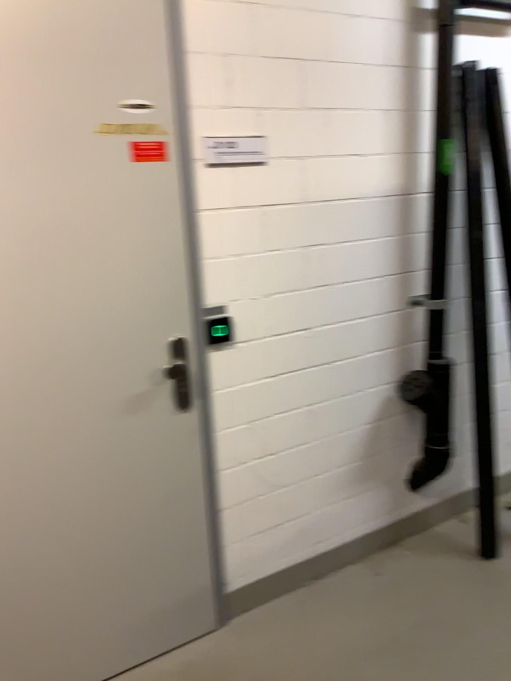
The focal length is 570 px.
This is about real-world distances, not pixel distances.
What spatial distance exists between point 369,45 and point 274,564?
6.23 ft

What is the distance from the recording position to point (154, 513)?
6.06 feet

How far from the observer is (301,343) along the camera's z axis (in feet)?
6.65

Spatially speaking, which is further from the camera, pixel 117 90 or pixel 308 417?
pixel 308 417

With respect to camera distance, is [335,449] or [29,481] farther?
[335,449]

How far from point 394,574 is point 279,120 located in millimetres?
1795

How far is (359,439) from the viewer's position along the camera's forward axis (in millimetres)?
2256

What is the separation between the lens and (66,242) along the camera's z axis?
1553 millimetres

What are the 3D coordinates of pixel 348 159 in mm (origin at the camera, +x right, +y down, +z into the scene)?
(328, -602, 1977)

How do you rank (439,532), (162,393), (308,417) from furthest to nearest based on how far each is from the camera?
(439,532), (308,417), (162,393)

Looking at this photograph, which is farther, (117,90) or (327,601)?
(327,601)

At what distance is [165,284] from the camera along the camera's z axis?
1.72 m

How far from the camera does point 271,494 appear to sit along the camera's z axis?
2096 mm

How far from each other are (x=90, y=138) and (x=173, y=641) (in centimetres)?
167

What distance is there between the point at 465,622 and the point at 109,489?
53.4 inches

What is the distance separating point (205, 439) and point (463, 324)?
3.61 feet

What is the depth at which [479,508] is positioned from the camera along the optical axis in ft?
7.58

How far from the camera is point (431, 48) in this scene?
2029 mm

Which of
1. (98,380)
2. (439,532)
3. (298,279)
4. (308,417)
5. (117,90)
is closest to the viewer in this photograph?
(117,90)

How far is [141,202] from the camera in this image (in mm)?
1633

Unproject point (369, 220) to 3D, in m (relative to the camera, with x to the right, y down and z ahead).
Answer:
(0.42, -0.41, 2.07)

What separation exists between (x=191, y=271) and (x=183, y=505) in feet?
2.56

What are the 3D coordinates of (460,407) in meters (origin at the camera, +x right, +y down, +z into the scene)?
(0.84, 0.30, 2.33)
